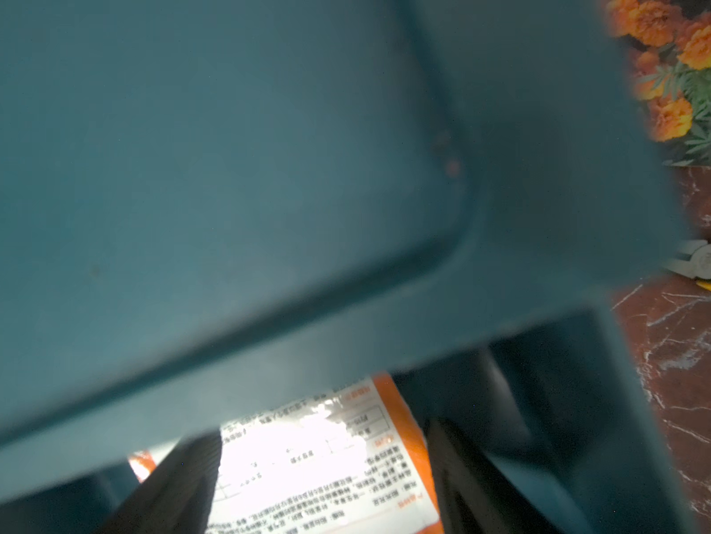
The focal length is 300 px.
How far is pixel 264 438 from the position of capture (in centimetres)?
10.4

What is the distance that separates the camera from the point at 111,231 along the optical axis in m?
0.041

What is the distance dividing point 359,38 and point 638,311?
0.291 meters

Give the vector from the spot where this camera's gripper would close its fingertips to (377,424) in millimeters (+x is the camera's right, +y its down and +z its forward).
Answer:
(17, 0, 8)

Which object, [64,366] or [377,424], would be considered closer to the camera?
[64,366]

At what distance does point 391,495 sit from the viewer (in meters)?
0.105

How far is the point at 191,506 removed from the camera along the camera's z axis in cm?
7.6

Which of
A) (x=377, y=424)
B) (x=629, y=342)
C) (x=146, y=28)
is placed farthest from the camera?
(x=629, y=342)

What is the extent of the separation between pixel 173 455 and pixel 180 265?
2.30 inches

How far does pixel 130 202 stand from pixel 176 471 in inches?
2.42

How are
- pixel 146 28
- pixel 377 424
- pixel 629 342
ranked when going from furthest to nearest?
pixel 629 342 → pixel 377 424 → pixel 146 28

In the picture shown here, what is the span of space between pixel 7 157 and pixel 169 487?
0.221ft

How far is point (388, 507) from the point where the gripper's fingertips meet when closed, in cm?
3.6

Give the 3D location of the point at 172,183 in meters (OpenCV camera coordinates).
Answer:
(-0.026, -0.011, 0.040)

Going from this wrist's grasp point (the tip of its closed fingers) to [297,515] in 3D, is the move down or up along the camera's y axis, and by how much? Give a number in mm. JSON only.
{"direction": "down", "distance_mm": 33}

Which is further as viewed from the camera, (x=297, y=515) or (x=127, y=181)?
(x=297, y=515)

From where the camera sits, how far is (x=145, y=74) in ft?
0.128

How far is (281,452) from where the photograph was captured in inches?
4.11

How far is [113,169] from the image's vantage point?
0.132ft

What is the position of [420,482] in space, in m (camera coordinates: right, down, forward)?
(0.021, 0.068, 0.106)

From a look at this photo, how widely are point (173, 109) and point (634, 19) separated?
0.297 m

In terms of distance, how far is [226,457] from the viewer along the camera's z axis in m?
0.106

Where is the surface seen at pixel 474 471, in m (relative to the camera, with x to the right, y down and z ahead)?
(0.028, 0.045, 0.075)

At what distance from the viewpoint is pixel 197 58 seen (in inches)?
1.52

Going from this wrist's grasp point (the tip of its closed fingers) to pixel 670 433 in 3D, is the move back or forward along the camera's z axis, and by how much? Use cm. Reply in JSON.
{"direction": "forward", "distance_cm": 15.6}

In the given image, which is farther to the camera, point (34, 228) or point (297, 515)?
point (297, 515)

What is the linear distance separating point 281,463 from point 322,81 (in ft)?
0.367
